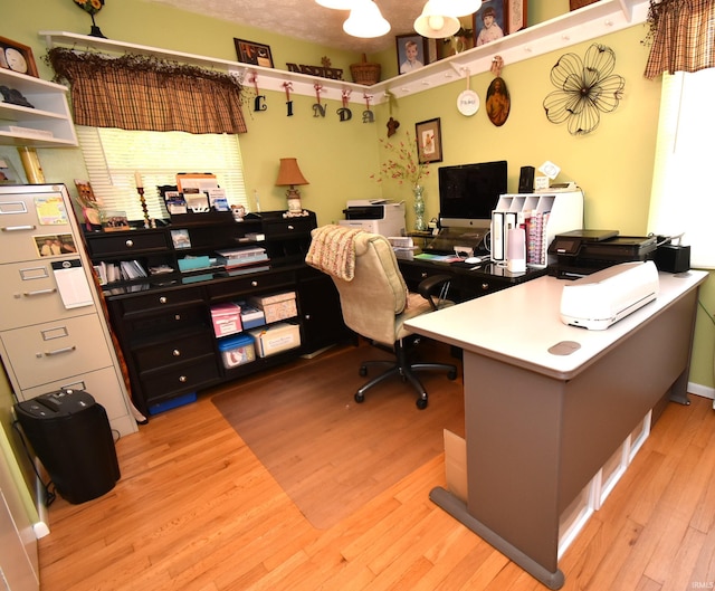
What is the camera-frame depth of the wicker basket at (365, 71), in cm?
328.5
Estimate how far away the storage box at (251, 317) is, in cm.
269.9
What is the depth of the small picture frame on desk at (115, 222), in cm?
231.4
